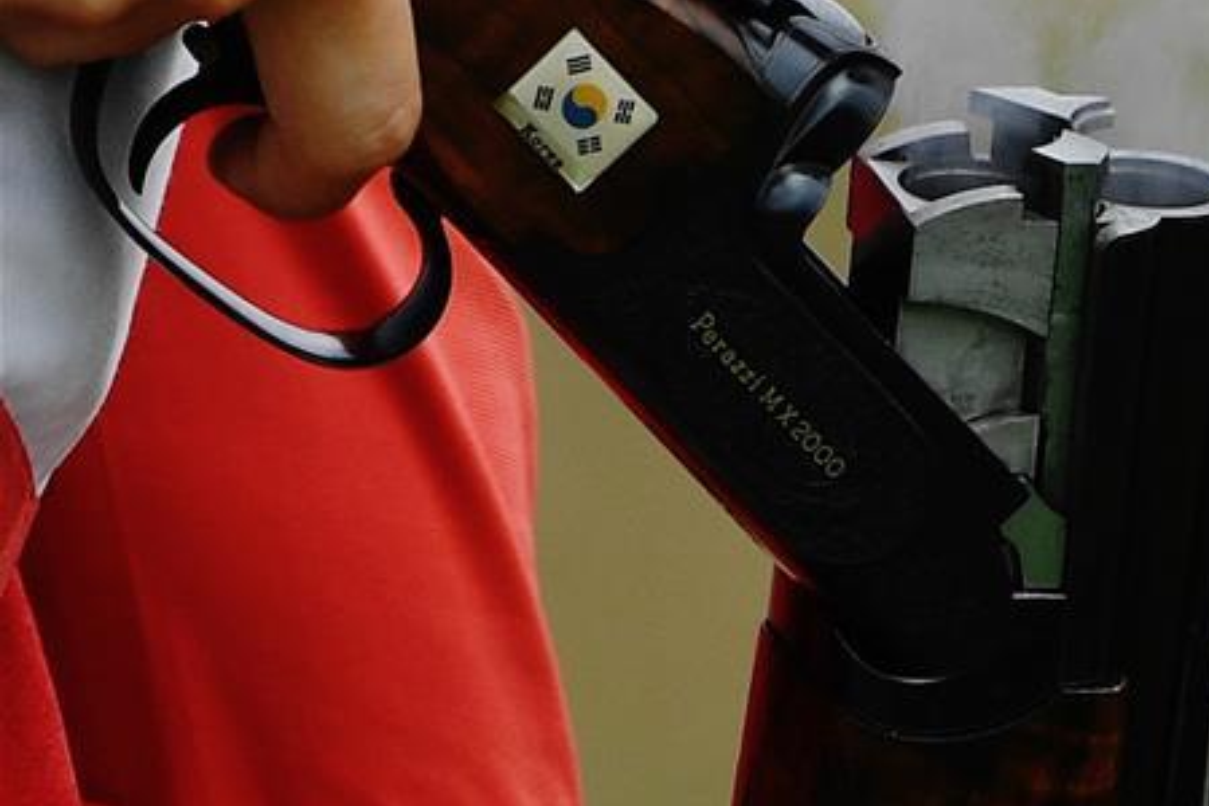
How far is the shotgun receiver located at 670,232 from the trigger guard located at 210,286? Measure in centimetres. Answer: 6.3
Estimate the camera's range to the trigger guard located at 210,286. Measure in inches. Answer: 30.1
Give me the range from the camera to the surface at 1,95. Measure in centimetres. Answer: 72.7
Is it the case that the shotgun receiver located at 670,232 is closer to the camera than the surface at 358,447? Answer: yes
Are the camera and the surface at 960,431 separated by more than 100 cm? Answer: no
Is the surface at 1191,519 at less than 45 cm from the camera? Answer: no
